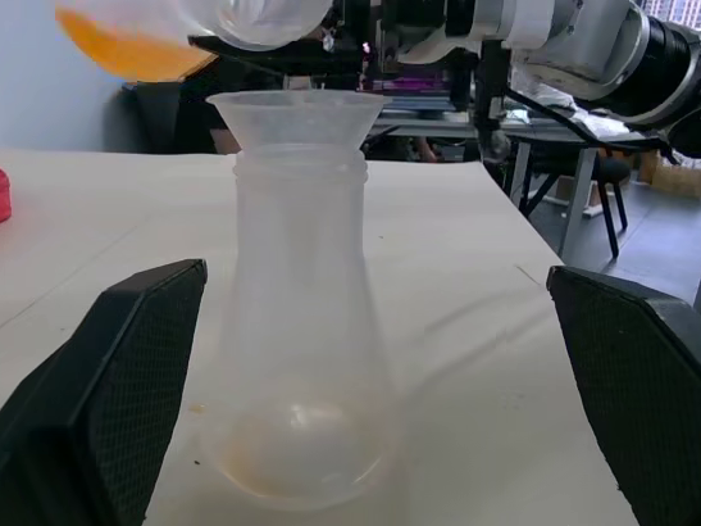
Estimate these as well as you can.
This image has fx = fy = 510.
Could you estimate how far pixel column 360, row 483 is from the camera?
204 mm
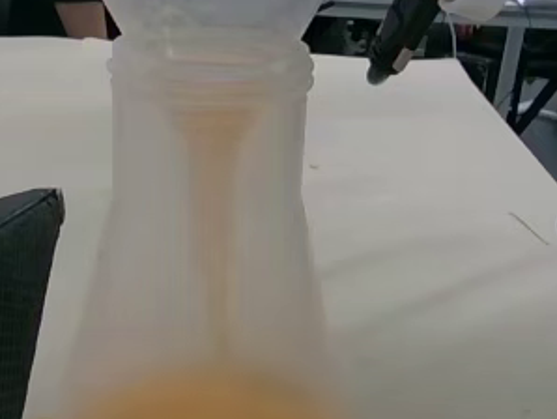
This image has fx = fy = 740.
Could you estimate how far pixel column 473, row 236 is from the camera?
395 mm
